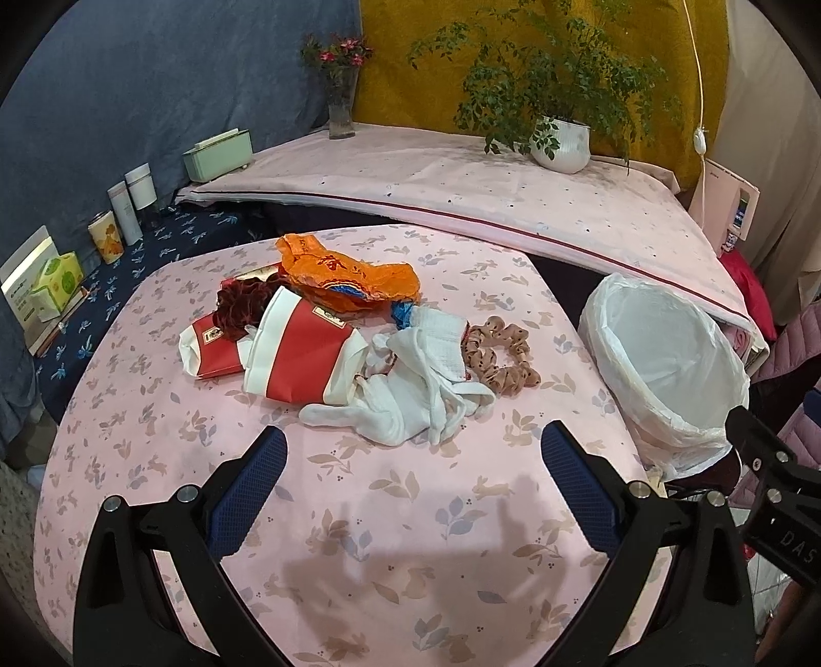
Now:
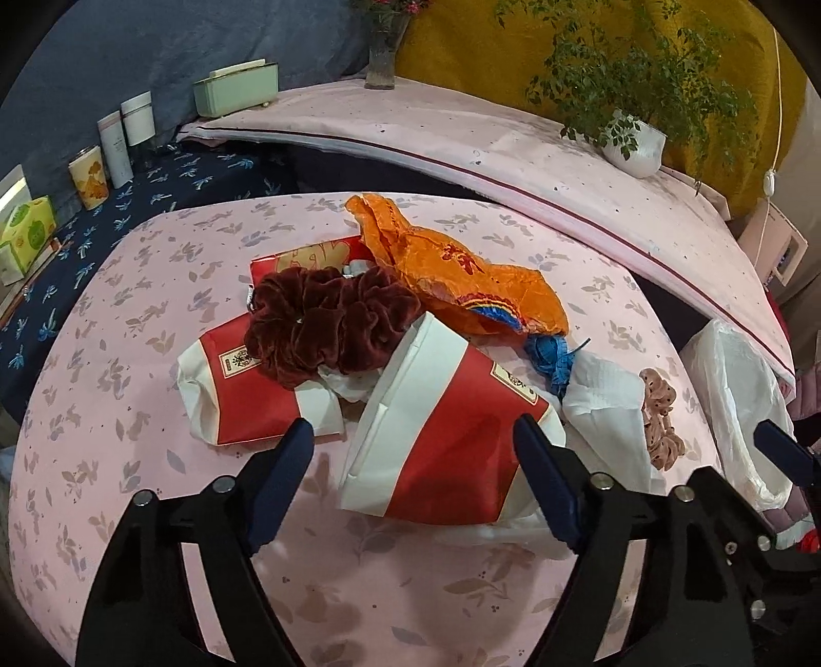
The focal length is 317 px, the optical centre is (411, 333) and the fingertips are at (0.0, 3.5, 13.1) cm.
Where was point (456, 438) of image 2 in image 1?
[297, 349]
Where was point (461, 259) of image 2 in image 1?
[330, 263]
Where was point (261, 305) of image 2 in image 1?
[220, 299]
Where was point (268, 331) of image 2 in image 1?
[221, 310]
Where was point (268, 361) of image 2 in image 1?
[222, 327]
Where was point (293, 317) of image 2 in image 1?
[233, 302]
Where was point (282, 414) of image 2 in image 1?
[232, 357]
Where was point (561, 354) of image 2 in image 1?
[405, 313]
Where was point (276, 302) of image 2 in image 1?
[227, 297]
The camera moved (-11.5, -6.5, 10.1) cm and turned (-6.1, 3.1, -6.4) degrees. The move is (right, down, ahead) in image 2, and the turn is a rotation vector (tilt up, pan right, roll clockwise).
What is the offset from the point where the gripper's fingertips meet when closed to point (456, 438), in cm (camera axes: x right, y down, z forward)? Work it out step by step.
Match in image 1: (297, 349)
Lens distortion: too large to triangulate
Depth ≈ 12.0 cm
Right of the camera ≈ 1.8 cm
Down from the camera ≈ 4.2 cm
Offset = (right, down, depth) − fingertips = (1.8, 4.2, 12.0) − (0.0, 3.5, 13.1) = (1.8, 0.7, -1.1) cm
If I closed now, would that point be between the fingertips? yes
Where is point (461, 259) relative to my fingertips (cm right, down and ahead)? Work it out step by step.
Match in image 1: (330, 263)
Lens distortion: small
Corrected for the turn = (330, 263) rotated by (6.1, -3.1, 6.4) degrees = (319, 215)
Parallax in x = 319 − 461 = -142 px
Pixels from centre = 319 − 411 = -92 px
Depth = (focal length × move right − pixels from centre × move ahead) ÷ parallax = (317 × (-11.5) − (-92) × 10.1) ÷ (-142) = (-3645.5 − (-929.2)) ÷ (-142) = -2716.3 ÷ (-142) = 19.1 cm
Right of the camera = (x − centre x) × depth ÷ focal length = (461 − 411) × 19.1 ÷ 317 = 3.0 cm
Down from the camera = (y − centre y) × depth ÷ focal length = (259 − 333) × 19.1 ÷ 317 = -4.5 cm
Offset = (right, down, depth) − fingertips = (3.0, -4.5, 19.1) − (0.0, 3.5, 13.1) = (3.0, -8.0, 6.0) cm
If I closed now, would that point be between the fingertips? no
